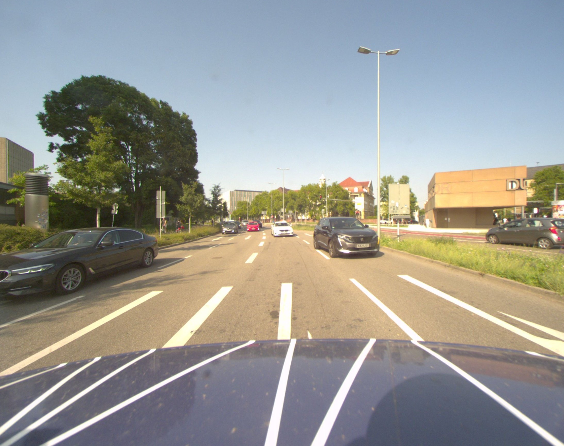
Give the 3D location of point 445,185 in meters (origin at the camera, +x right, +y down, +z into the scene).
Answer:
(21.55, -4.84, 29.59)

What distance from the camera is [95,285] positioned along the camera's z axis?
680cm

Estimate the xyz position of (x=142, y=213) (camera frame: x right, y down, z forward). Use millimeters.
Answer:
(-18299, -1204, 31821)

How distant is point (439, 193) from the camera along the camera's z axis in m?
29.9

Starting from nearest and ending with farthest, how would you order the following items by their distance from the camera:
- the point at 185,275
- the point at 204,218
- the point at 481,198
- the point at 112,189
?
the point at 185,275, the point at 112,189, the point at 481,198, the point at 204,218

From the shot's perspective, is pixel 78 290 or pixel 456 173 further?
pixel 456 173

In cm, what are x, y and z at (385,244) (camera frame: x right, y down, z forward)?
(524, 108, 1158)

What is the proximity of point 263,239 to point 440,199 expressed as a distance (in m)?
24.9

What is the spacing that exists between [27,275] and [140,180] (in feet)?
95.1

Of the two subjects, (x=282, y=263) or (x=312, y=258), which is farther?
(x=312, y=258)

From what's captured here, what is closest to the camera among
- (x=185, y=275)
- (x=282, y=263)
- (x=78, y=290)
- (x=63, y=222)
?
(x=78, y=290)

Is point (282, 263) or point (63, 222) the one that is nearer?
point (282, 263)

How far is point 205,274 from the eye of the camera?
7.59m

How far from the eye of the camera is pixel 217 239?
2259 centimetres

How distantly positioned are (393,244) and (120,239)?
10.7 metres

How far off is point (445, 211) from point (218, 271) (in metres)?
35.9

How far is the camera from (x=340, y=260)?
9176mm

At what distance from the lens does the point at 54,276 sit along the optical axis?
5236 millimetres

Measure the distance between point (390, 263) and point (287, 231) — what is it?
13.7 metres

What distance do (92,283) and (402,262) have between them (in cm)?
940

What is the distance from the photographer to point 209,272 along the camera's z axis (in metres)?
7.92

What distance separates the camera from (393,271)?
6865 millimetres

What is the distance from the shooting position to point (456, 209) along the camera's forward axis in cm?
3190
